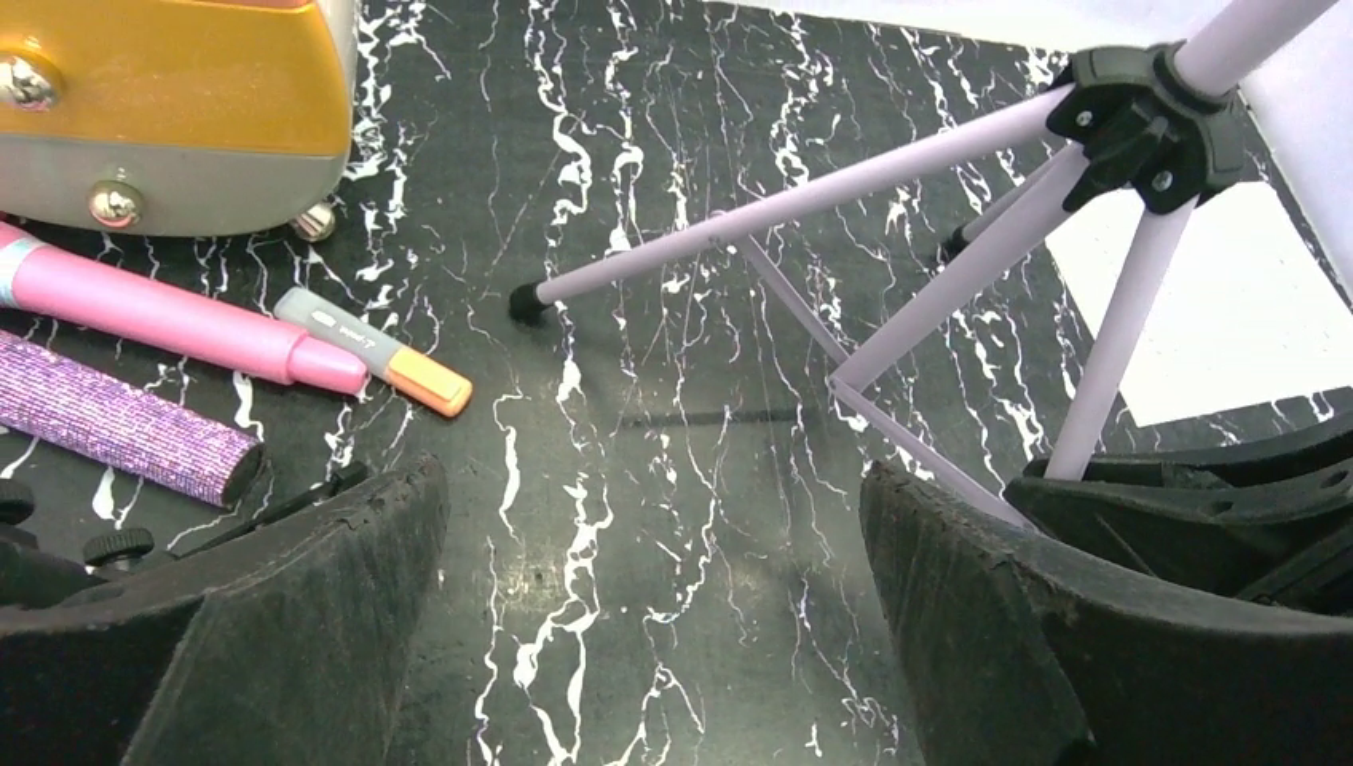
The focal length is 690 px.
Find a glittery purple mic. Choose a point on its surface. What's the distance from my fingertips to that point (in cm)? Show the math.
Where the fingertips would meet: pixel (652, 472), depth: about 14.9 cm
Glittery purple mic: pixel (67, 406), depth: about 31.8 cm
Forward = object depth - fingertip depth = 31.8 - 14.9 = 16.9 cm
Right of the fingertips: about -27.6 cm
Down from the fingertips: about -1.0 cm
Straight-line distance = sqrt(forward^2 + right^2 + down^2) = sqrt(16.9^2 + (-27.6)^2 + (-1.0)^2) = 32.4 cm
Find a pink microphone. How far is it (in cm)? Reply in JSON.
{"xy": [63, 286], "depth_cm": 34.0}
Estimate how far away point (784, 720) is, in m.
0.370
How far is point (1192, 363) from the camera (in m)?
0.547
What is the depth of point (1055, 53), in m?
0.673
